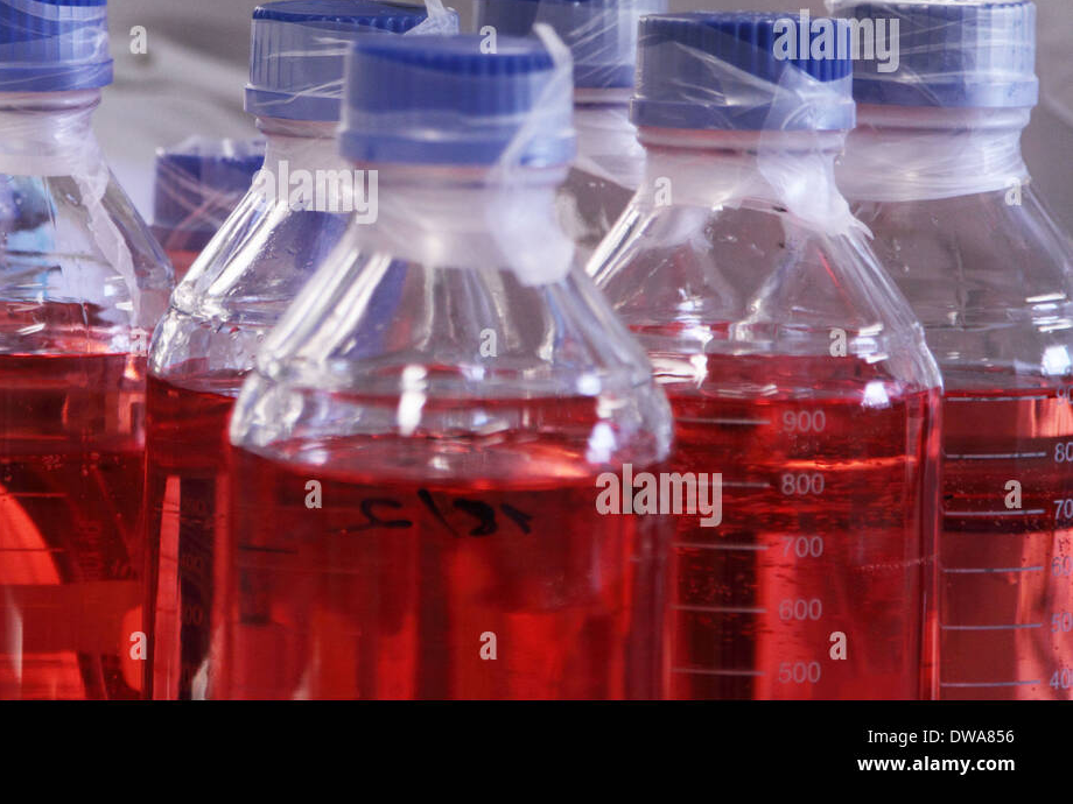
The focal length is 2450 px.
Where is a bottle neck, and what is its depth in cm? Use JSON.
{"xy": [748, 174], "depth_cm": 64.1}
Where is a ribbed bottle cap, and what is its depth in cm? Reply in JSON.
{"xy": [453, 101], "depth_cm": 54.8}
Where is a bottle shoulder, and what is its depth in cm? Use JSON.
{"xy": [449, 357], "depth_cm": 58.3}
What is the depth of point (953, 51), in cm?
67.3
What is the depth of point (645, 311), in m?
0.657
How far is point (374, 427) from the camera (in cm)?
58.7
